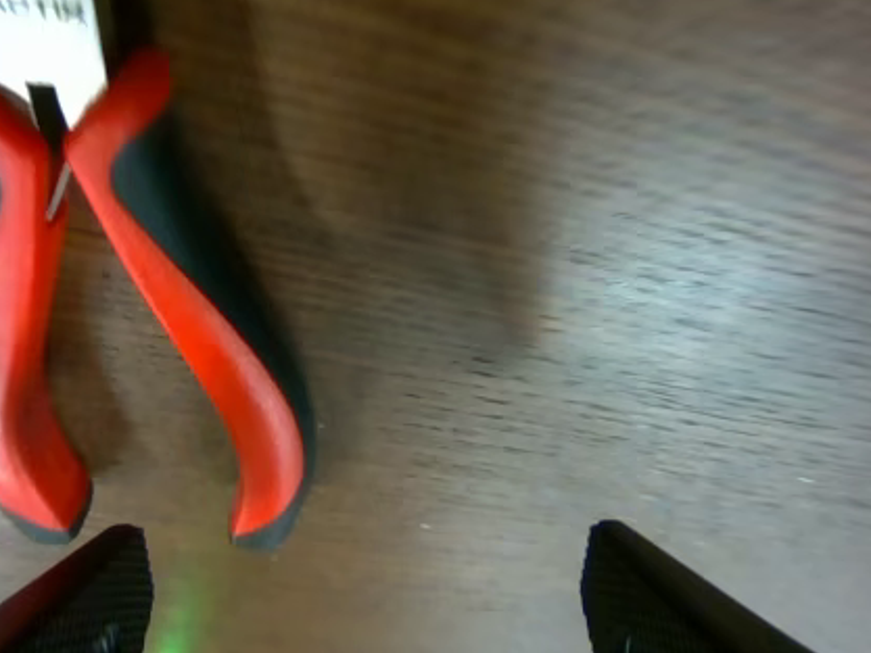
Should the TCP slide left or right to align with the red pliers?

left

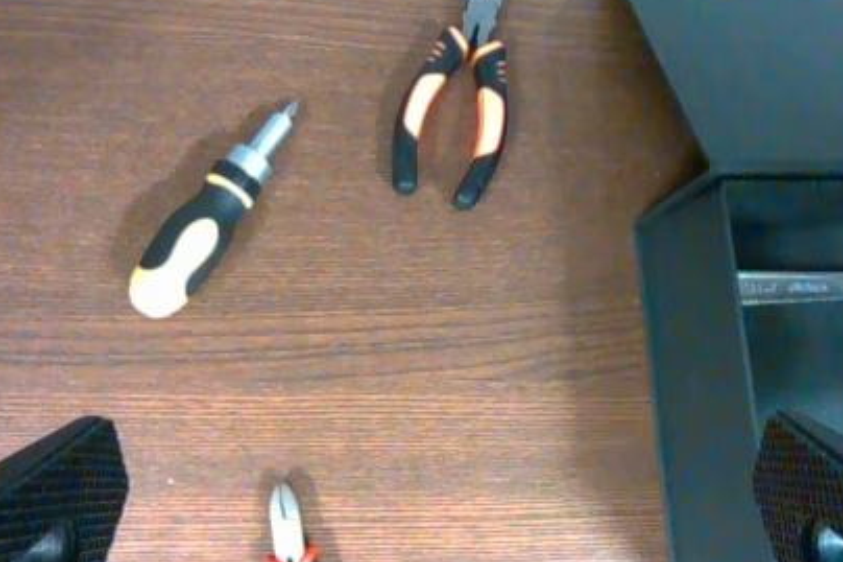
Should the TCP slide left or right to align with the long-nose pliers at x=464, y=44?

right

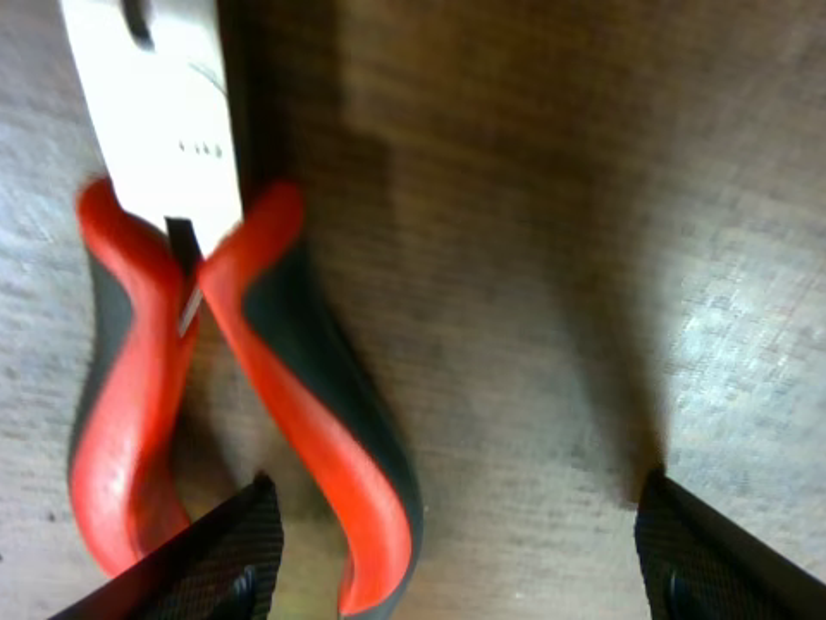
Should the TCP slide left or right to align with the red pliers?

left

